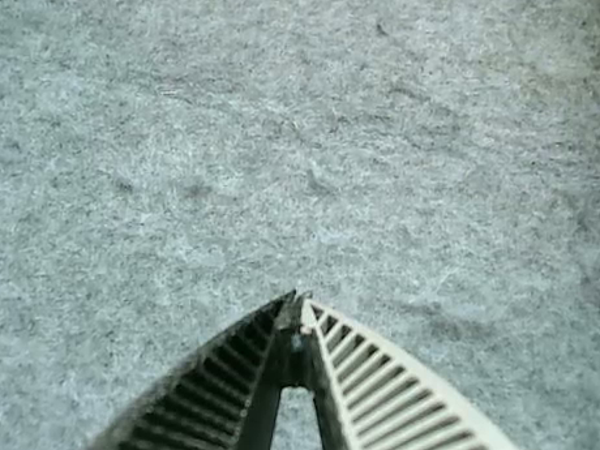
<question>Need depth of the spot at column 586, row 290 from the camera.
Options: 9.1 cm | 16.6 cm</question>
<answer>16.6 cm</answer>
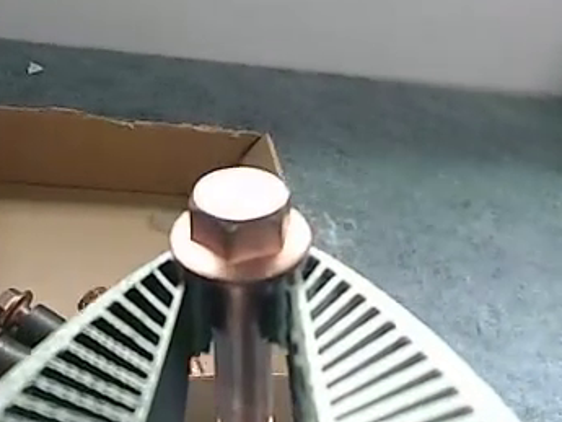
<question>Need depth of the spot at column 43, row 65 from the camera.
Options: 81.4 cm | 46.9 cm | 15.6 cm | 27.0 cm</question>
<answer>46.9 cm</answer>
